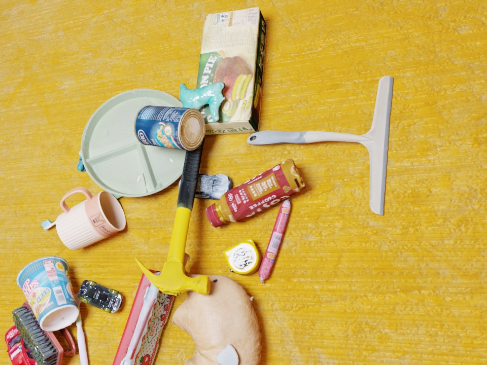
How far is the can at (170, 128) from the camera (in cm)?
83.8
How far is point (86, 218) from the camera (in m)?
0.850
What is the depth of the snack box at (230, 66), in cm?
89.1
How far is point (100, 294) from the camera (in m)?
0.851
